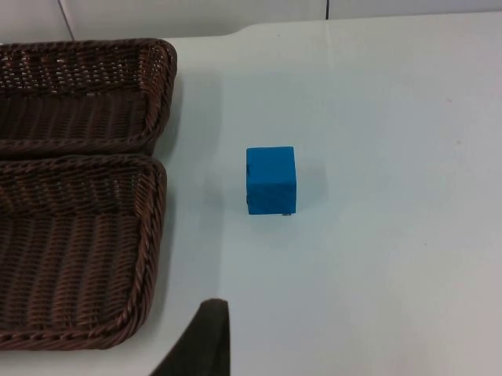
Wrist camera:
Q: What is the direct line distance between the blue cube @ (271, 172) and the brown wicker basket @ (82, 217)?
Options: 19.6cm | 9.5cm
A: 19.6cm
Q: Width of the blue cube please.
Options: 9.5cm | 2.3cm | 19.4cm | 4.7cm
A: 4.7cm
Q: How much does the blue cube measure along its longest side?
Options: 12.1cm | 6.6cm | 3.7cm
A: 6.6cm
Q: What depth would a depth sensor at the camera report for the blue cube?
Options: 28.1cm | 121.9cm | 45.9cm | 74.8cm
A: 45.9cm
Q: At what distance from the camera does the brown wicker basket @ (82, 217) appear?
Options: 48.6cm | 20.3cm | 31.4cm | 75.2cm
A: 48.6cm
